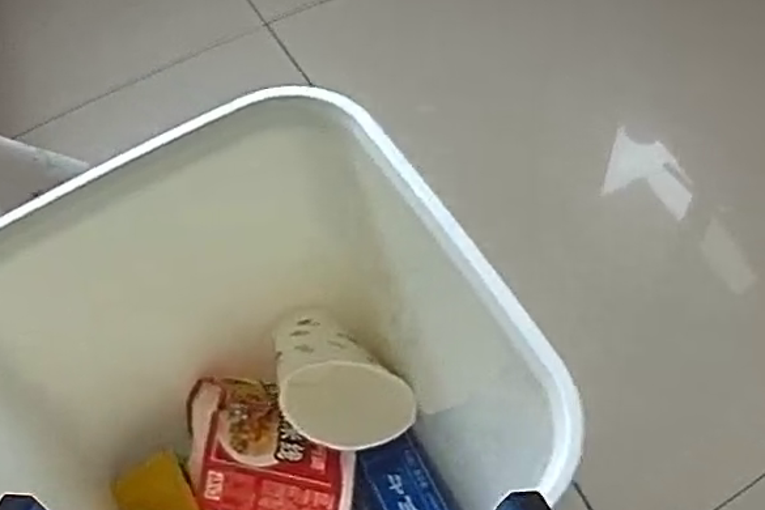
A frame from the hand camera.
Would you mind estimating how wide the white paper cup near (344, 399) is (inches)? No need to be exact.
Roughly 2 in.

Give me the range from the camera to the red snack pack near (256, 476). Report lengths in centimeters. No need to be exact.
Maybe 44 cm.

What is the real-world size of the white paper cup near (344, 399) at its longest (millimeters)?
It's about 88 mm long.

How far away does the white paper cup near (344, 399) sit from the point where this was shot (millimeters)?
Close to 440 mm.

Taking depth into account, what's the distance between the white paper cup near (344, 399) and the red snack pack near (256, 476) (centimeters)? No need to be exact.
About 7 cm, straight-line.

